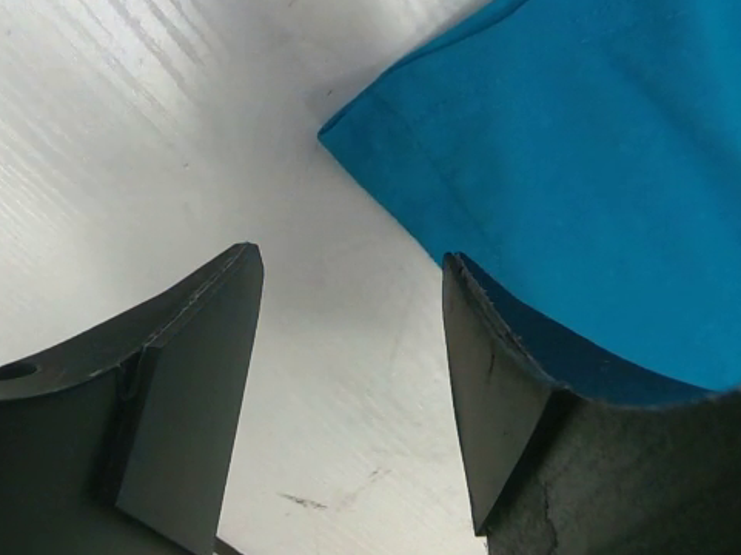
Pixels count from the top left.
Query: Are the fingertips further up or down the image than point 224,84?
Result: In the image, the fingertips appear further down.
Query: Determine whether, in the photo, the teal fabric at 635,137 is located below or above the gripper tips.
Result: In the photo, the teal fabric at 635,137 is above the gripper tips.
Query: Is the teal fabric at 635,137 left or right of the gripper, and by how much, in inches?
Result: 3.2 in right, approximately.
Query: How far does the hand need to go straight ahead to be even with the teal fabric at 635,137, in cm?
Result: Approx. 4.2 cm.
